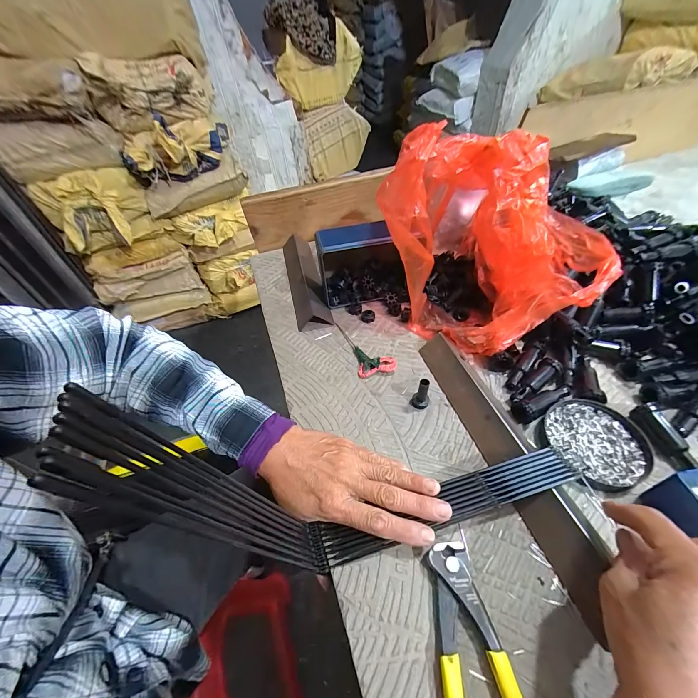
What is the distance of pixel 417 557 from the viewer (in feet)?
0.809

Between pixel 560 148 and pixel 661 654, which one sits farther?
pixel 560 148

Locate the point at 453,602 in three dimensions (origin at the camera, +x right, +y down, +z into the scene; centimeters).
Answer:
(7.3, 17.8, 22.1)

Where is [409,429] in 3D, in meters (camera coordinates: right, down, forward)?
(0.062, 0.083, 0.322)

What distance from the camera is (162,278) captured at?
1587 mm

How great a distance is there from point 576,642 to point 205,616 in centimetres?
43.9

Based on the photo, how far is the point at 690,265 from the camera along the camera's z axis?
1.242 ft

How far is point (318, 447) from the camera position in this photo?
0.284 meters

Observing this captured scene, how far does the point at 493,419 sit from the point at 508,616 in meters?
0.146

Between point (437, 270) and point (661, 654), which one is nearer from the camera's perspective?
point (661, 654)

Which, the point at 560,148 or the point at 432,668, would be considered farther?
the point at 560,148

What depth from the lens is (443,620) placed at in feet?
0.707

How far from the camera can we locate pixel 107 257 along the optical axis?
148.6 centimetres

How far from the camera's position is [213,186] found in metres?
1.474

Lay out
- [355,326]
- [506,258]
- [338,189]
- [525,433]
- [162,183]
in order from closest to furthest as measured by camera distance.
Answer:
[525,433] → [506,258] → [355,326] → [338,189] → [162,183]

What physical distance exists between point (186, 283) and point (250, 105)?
126.2cm

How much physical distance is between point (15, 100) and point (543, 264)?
1734 mm

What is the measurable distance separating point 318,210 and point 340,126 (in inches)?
80.02

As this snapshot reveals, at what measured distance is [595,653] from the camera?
0.204 metres

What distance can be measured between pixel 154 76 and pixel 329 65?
1.260 m

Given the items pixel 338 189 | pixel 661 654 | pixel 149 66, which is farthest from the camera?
pixel 149 66

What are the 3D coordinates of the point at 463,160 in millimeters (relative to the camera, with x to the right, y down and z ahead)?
(139, -229, 381)

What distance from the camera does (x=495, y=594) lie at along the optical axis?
22.8 cm
